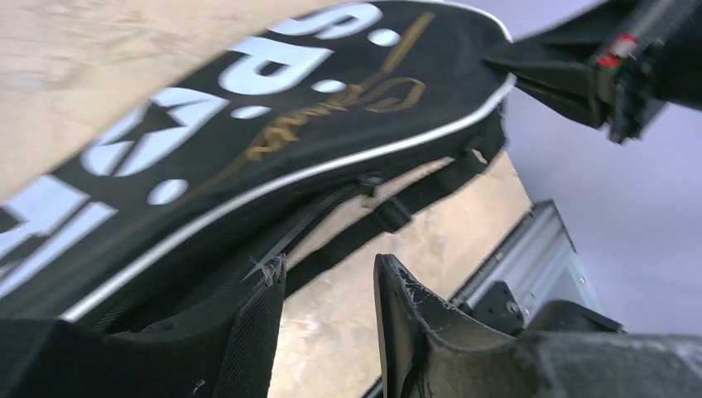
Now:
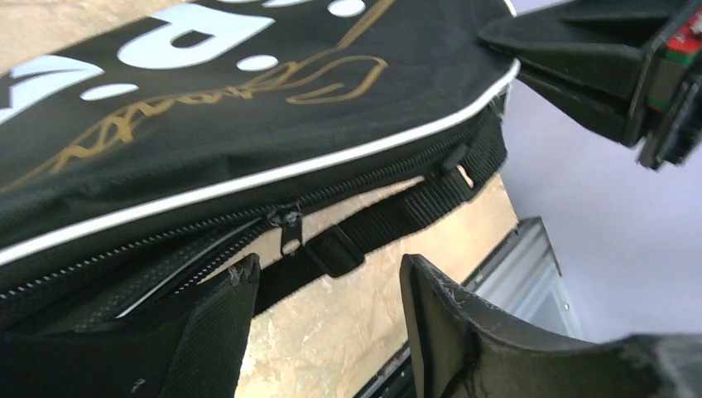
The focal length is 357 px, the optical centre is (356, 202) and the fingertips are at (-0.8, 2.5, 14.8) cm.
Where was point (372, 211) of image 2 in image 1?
[417, 184]
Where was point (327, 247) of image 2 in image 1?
[386, 210]
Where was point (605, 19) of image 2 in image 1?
[568, 43]
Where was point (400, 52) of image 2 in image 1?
[430, 74]
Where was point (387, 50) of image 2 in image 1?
[420, 72]
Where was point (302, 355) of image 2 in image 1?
[356, 318]
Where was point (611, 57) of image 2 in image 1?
[569, 70]
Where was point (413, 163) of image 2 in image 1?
[445, 147]
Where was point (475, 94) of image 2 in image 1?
[482, 100]
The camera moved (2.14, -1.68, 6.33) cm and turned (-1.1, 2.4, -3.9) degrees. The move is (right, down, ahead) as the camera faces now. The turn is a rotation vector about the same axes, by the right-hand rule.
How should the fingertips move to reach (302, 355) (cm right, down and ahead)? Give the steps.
Same point in image 1: (356, 318)
Lens distortion: small
Corrected for the turn = (356, 318) rotated by (1.1, -2.4, 3.9) degrees = (333, 310)
Disparity in y = 310 − 355 = -45 px
Pixels from centre = 310 − 202 = 108 px
Depth = (focal length × move down − pixels from centre × move ahead) / disparity = (357 × (-1.68) − 108 × 6.33) / (-45) = (-599.76 − 683.64) / (-45) = -1283.4 / (-45) = 28.5 cm
Right of the camera = (x − centre x) × depth / focal length = (302 − 356) × 28.5 / 357 = -4.3 cm
Down from the camera = (y − centre y) × depth / focal length = (355 − 202) × 28.5 / 357 = 12.2 cm
Offset = (right, down, depth) − fingertips = (-4.3, 12.2, 28.5) − (-0.8, 2.5, 14.8) = (-3.5, 9.7, 13.7) cm
Would the fingertips close on that exact spot? no
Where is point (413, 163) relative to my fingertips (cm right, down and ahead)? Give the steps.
Same point in image 1: (445, 147)
Lens distortion: small
Corrected for the turn = (445, 147) rotated by (1.1, -2.4, 3.9) degrees = (433, 146)
Disparity in x = 433 − 413 = 20 px
Pixels from centre = 433 − 356 = 77 px
Depth = (focal length × move right − pixels from centre × move ahead) / disparity = (357 × 2.14 − 77 × 6.33) / 20 = (763.98 − 487.41) / 20 = 276.57 / 20 = 13.8 cm
Right of the camera = (x − centre x) × depth / focal length = (413 − 356) × 13.8 / 357 = 2.2 cm
Down from the camera = (y − centre y) × depth / focal length = (163 − 202) × 13.8 / 357 = -1.5 cm
Offset = (right, down, depth) − fingertips = (2.2, -1.5, 13.8) − (-0.8, 2.5, 14.8) = (3.0, -4.0, -1.0) cm
Would the fingertips close on that exact spot? no
